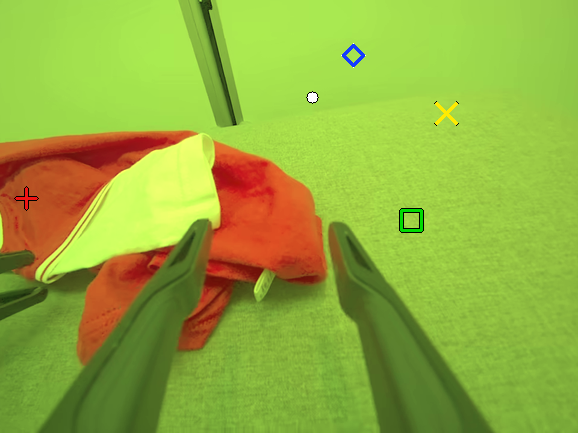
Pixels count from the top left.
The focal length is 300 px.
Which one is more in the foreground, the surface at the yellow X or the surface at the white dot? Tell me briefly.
Going with the surface at the yellow X.
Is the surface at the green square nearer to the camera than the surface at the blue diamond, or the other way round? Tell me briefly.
Closer: the surface at the green square
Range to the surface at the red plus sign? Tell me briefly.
That's 9.0 inches.
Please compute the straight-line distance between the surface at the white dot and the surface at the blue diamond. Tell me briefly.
Around 4.5 inches, point to point.
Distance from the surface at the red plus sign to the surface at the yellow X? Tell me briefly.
roughly 16.5 inches
